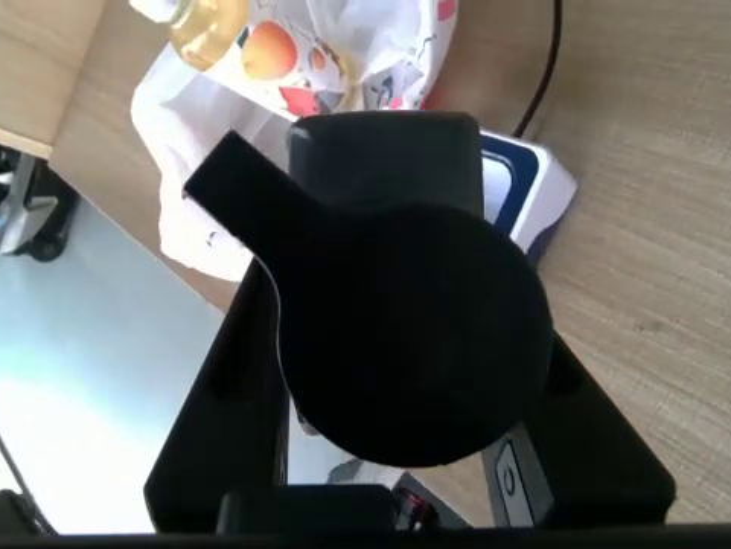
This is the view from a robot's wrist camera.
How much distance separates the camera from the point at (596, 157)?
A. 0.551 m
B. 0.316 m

B. 0.316 m

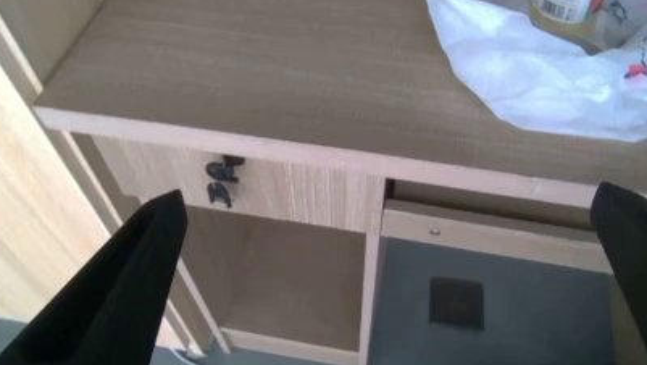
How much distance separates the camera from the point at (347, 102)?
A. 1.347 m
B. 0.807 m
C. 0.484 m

C. 0.484 m

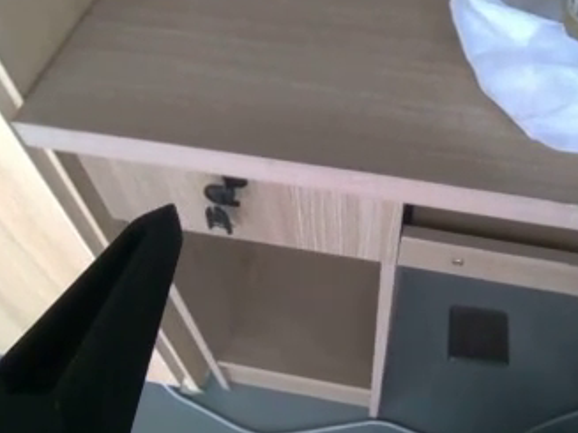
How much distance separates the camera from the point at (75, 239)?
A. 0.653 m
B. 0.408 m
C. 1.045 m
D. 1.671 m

A. 0.653 m

